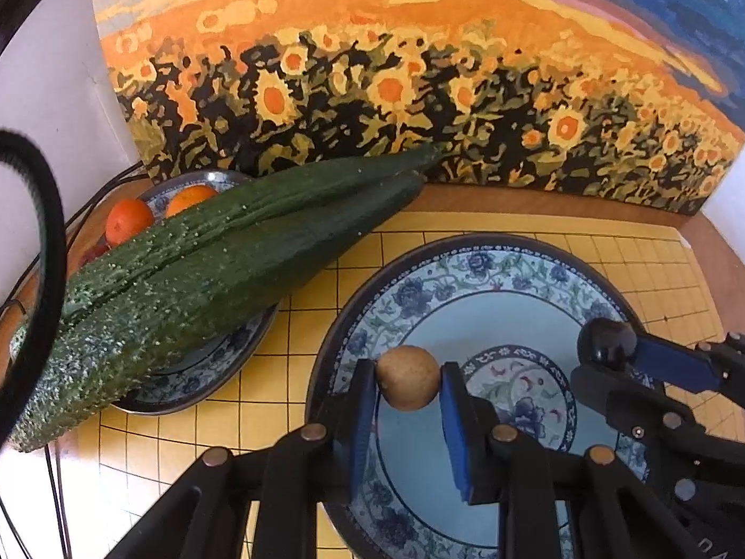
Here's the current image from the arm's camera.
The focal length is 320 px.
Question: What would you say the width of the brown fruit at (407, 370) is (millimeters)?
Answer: Approximately 22 millimeters.

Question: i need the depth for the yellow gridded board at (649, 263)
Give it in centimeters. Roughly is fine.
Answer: It's roughly 19 centimeters from the lens.

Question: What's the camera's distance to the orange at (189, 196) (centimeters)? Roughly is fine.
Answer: It's roughly 13 centimeters from the lens.

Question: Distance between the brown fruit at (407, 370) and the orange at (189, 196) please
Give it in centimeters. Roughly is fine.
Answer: It's about 14 centimeters.

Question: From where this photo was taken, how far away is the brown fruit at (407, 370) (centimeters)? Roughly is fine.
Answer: Depth: 11 centimeters.

